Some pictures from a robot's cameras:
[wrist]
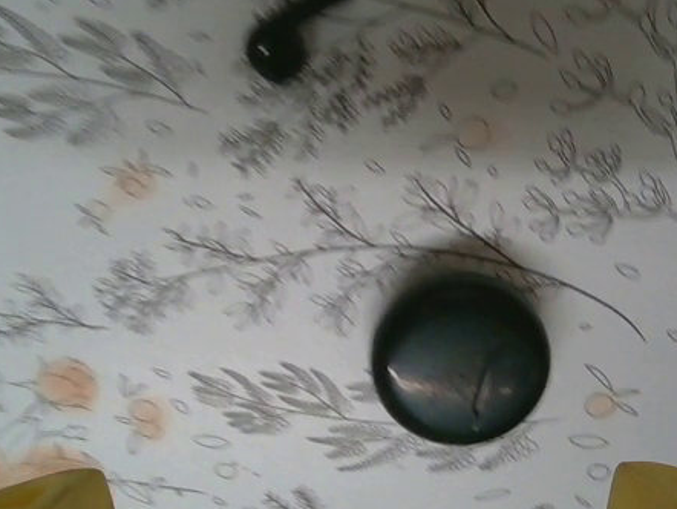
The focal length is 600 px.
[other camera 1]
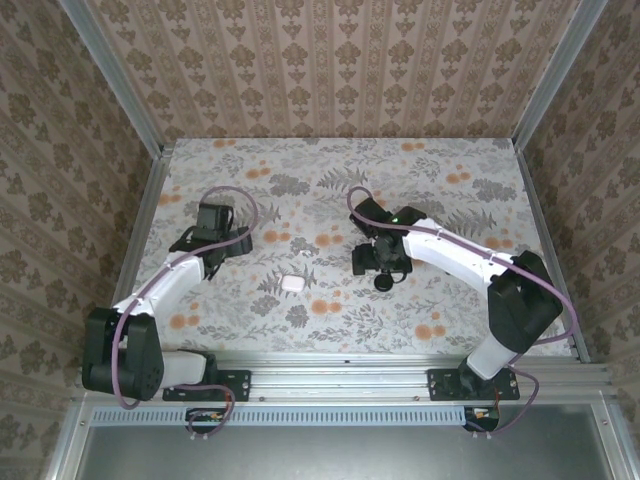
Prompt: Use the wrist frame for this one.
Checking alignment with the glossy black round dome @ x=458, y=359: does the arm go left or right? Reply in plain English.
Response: Right, judging by the image.

